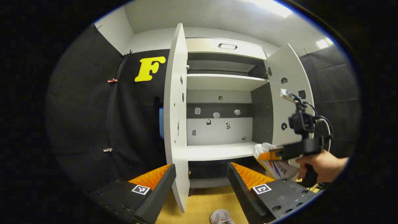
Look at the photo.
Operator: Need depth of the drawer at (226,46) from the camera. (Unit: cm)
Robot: It's about 50.4 centimeters away.
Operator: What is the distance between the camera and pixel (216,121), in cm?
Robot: That's 75.3 centimeters.
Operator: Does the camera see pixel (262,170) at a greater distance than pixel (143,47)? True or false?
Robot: False.
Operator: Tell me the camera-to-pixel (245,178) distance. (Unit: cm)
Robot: About 8.5 centimeters from the camera.
